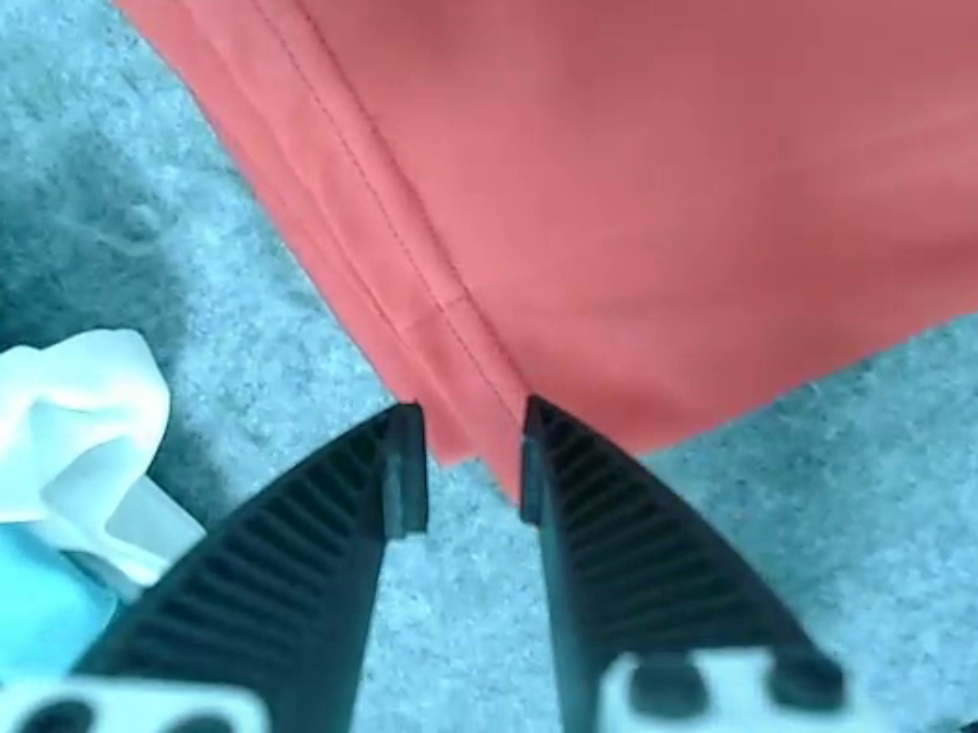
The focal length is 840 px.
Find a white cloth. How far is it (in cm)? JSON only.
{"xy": [49, 438], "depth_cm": 16.1}
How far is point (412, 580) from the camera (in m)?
0.226
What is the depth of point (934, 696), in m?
0.259
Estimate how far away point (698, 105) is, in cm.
17.4
